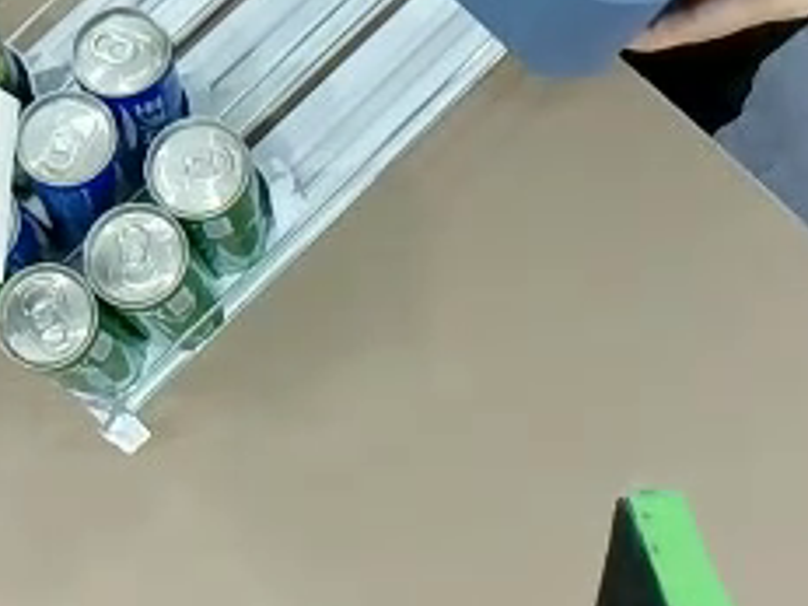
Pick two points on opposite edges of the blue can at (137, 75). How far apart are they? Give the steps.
Physical size ≈ 4.6 cm
Opposite edges: (102, 100), (174, 50)
Apparent size = √((174 − 102)² + (100 − 50)²) = 88 px
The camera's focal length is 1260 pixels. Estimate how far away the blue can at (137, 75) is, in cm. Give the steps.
Distance from the camera = focal length × physical size ÷ apparent size = 1260 × 4.6 ÷ 88 = 65.9 cm
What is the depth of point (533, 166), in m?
0.738
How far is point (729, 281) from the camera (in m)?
0.707
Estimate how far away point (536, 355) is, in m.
0.707
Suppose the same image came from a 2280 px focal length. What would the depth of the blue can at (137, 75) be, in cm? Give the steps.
Distance from the camera = focal length × physical size ÷ apparent size = 2280 × 4.6 ÷ 88 = 119.2 cm
